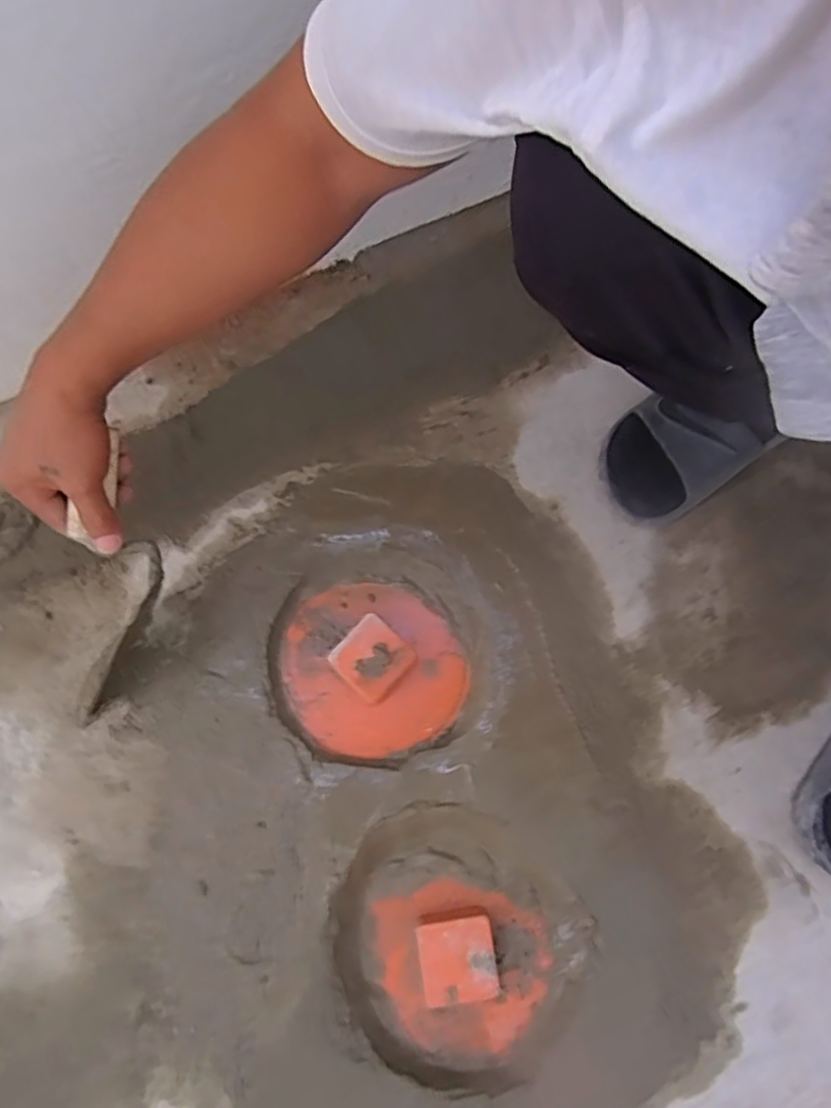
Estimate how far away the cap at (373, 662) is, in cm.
54.4
